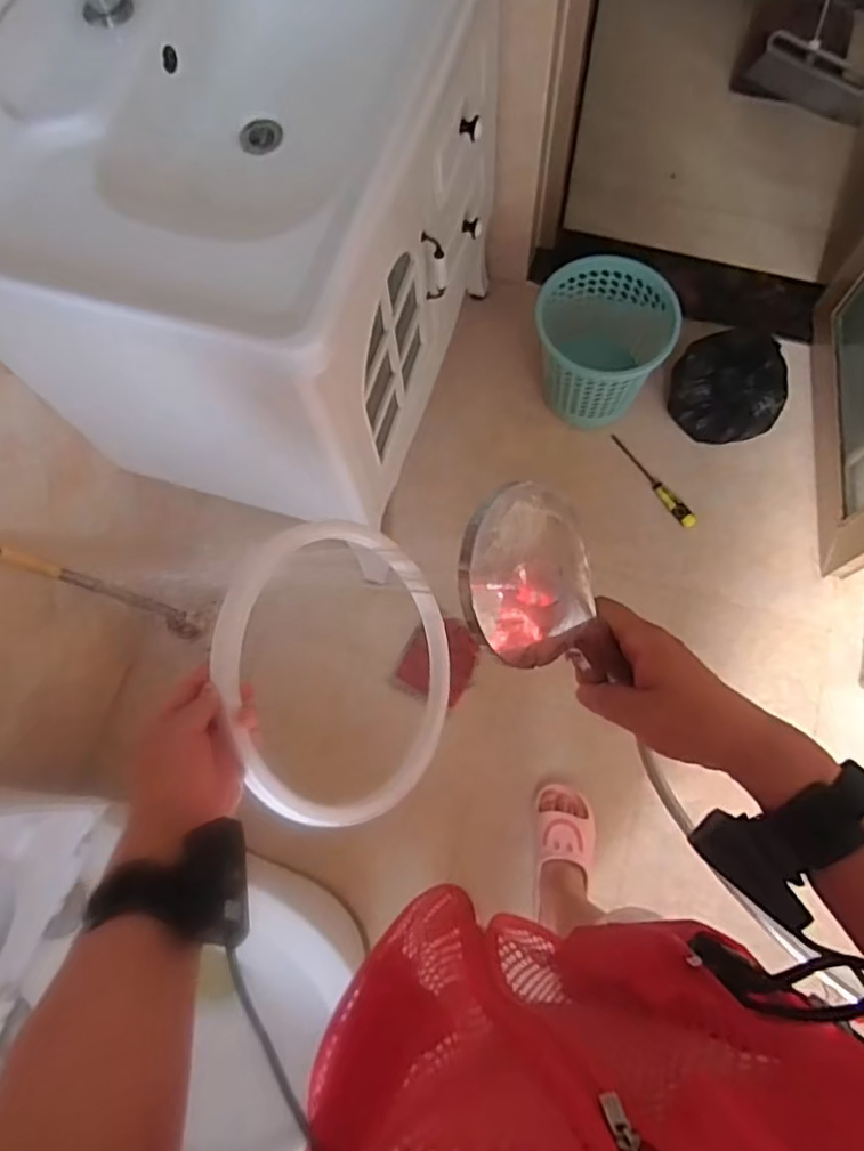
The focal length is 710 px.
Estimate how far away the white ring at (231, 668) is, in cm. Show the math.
Edge pixels: (331, 521), (329, 828)
Actual span ≈ 28.3 cm
Span in the image = sqrt((331 - 329)^2 + (828 - 521)^2) = 307 px
Distance from the camera = focal length * actual span / span in the image = 710 * 28.3 / 307 = 65.4 cm
